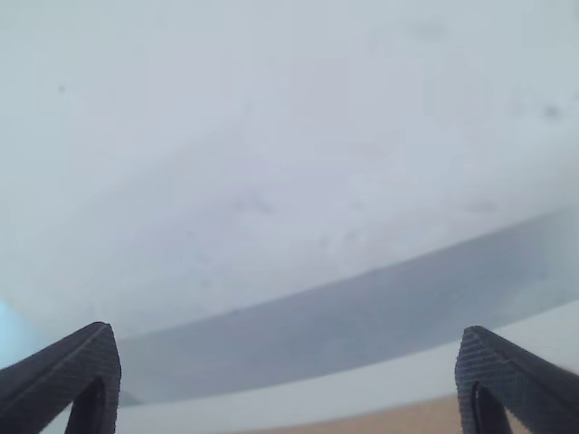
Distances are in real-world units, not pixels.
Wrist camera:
| point x=174, y=294 to point x=393, y=54 dist | 601 mm |
| point x=558, y=239 to point x=69, y=123 dist | 801 mm |
| point x=217, y=406 to point x=493, y=118 dist | 500 mm |
| distance camera to point x=406, y=416 | 433 mm |
